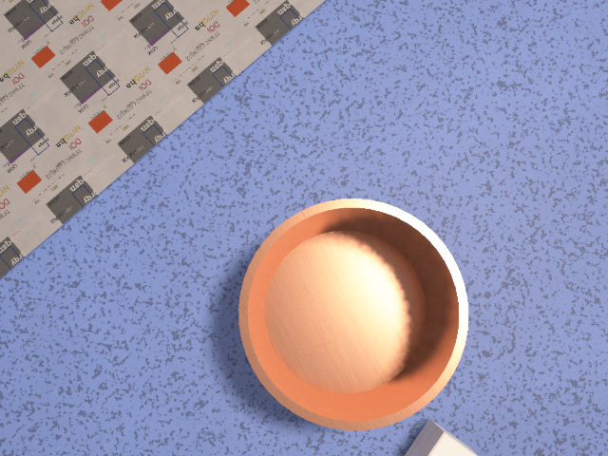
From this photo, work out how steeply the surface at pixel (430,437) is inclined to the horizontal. ~90 deg
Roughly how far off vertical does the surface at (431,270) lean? ~3 deg
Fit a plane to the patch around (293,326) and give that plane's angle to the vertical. ~90 deg
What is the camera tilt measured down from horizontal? ~83 deg
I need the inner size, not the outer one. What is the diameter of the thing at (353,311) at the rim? ~4 in
